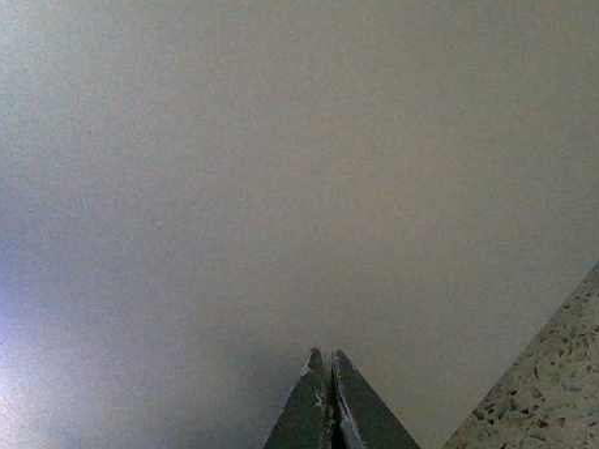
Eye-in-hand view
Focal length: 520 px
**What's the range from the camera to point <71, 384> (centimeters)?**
11.0 cm

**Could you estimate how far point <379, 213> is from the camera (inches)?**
5.0 in

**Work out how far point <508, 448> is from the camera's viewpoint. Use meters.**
0.134 m

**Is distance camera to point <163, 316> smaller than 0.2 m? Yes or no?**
yes

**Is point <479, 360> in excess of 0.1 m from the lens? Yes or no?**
yes

